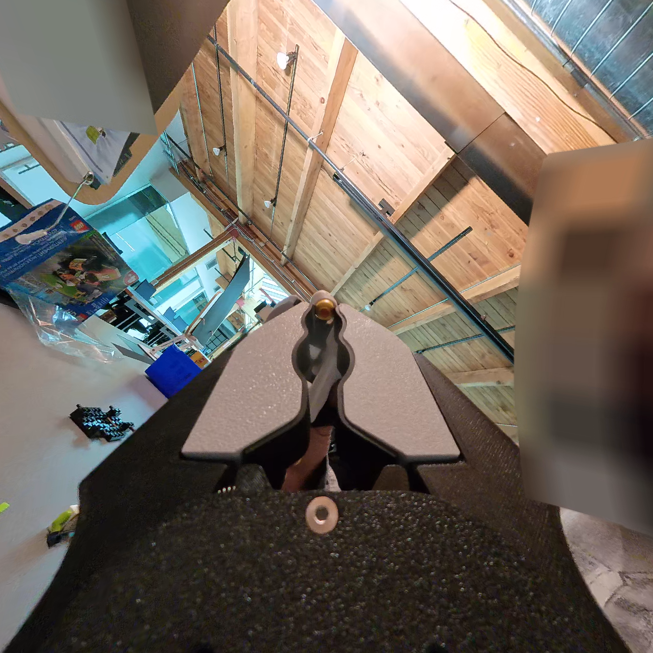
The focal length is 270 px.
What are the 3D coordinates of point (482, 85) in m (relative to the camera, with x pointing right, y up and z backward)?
(0.871, 1.349, -1.533)

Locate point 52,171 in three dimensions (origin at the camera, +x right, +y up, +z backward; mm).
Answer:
(-263, 148, -263)

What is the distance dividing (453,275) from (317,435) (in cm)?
352.7

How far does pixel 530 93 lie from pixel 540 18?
374 mm

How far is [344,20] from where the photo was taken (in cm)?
136.3

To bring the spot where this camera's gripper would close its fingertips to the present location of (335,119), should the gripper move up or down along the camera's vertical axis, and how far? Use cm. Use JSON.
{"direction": "up", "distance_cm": 222.7}

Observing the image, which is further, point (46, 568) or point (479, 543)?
point (46, 568)

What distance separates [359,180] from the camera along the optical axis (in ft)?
10.751

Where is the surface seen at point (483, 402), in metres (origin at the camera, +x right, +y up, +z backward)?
(2.641, -1.287, -4.619)

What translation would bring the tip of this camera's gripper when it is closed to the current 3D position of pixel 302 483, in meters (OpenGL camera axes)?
(-0.019, -0.141, -0.086)

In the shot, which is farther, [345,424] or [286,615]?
[345,424]

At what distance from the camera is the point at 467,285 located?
3279 mm

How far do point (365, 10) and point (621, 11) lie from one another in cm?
108.7

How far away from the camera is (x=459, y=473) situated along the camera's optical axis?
2.37 inches

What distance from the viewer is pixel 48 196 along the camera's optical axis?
4.460 m

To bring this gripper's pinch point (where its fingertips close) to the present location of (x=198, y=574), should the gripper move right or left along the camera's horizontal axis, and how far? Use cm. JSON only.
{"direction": "left", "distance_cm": 1.8}

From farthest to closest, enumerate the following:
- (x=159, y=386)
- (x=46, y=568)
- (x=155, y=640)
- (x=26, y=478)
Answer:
(x=159, y=386) > (x=26, y=478) > (x=46, y=568) > (x=155, y=640)

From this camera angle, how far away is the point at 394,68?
4.501 feet

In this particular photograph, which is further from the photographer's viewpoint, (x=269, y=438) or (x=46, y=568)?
(x=46, y=568)

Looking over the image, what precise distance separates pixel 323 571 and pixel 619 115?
7.199 ft

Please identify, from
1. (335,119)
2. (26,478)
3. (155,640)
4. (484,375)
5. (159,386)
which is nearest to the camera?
(155,640)

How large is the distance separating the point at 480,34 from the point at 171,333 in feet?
15.366

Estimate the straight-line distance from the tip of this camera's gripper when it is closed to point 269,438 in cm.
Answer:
8.7

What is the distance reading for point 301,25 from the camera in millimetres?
2564

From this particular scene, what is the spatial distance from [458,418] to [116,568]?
0.075m

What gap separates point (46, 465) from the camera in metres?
0.202

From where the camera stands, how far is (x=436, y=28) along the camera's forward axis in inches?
59.31
